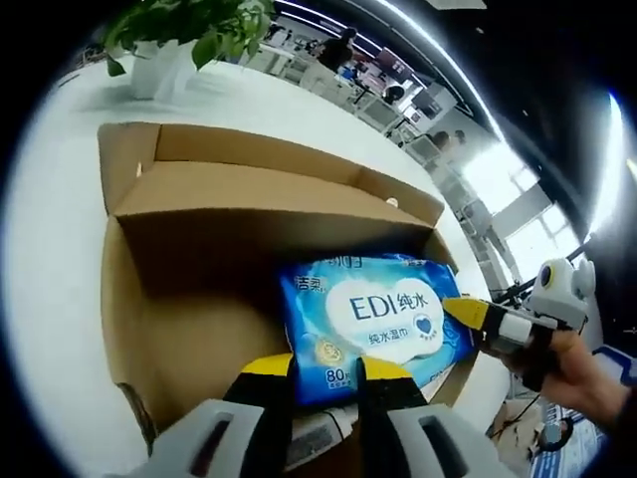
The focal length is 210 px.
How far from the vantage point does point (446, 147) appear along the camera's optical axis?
238.2cm

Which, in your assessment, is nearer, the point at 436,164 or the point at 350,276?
the point at 350,276

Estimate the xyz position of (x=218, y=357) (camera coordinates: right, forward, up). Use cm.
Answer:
(-7.6, 12.1, -6.9)

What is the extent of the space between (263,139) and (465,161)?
16.518ft

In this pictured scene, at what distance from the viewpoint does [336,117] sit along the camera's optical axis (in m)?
0.593

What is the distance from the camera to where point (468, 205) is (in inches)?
123.21

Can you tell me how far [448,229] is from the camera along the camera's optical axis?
63.0cm

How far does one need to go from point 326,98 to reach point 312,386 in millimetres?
2888

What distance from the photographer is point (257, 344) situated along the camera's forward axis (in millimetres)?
142

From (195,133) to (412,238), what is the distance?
0.841 feet

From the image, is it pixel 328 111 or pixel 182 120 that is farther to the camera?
pixel 328 111

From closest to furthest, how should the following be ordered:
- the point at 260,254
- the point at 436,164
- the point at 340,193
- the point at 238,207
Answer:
the point at 238,207 → the point at 260,254 → the point at 340,193 → the point at 436,164

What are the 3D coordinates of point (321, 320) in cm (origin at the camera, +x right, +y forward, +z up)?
(-0.3, 12.7, -3.8)

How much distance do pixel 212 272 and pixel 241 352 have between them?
0.200 feet

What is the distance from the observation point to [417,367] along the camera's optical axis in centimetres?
12.5

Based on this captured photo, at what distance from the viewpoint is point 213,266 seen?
0.118 meters

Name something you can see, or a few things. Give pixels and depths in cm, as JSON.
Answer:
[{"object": "blue wipes pack", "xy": [383, 309], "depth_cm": 14.5}, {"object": "open brown cardboard box", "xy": [249, 194], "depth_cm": 10.8}]

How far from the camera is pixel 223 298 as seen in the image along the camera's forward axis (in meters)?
0.144
